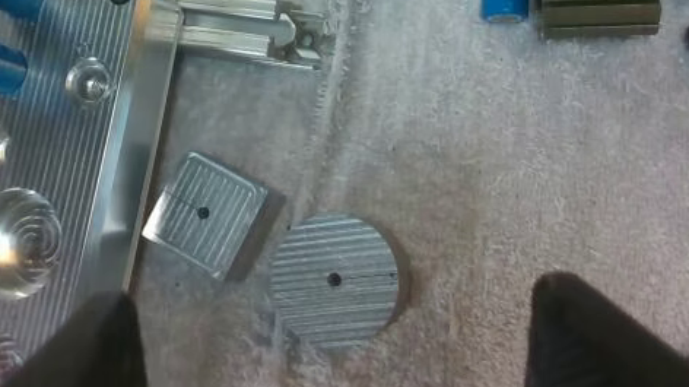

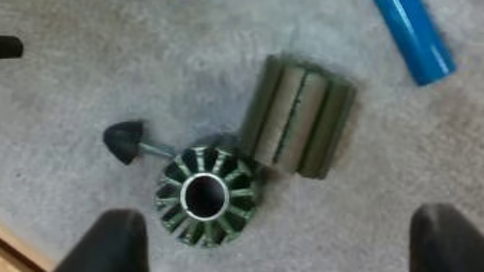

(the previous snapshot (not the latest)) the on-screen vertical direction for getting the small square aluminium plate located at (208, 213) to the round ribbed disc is down
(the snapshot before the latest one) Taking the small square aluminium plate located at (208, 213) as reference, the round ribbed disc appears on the right side in the photo.
